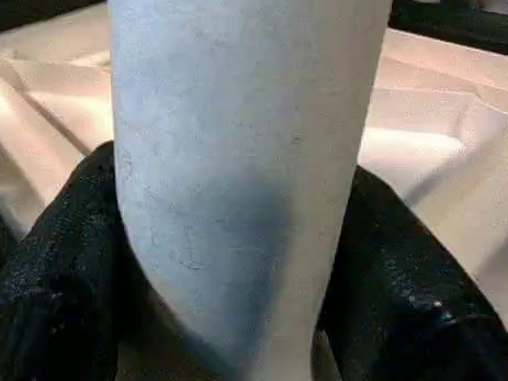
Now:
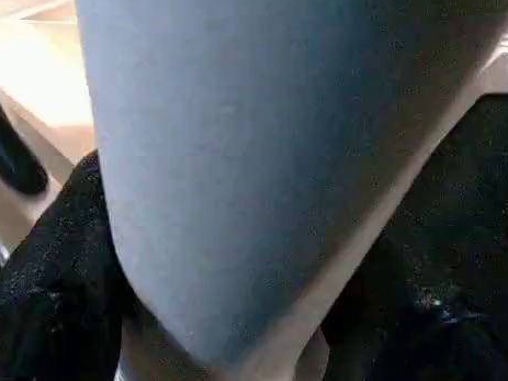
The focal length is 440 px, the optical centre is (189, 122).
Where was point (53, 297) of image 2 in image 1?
on the gripper
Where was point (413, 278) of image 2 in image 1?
on the gripper
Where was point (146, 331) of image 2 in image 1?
on the gripper
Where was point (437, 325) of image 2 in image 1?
on the gripper
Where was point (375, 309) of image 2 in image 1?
on the gripper
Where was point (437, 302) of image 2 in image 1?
on the gripper
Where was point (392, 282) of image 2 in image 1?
on the gripper
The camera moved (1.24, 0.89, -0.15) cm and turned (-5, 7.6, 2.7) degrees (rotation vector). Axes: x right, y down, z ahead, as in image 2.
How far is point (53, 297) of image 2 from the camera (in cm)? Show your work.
In image 1: it moves with the camera, so can't triangulate
Estimated depth ≈ 6.1 cm
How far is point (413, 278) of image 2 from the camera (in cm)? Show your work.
In image 1: it moves with the camera, so can't triangulate
Estimated depth ≈ 6.7 cm
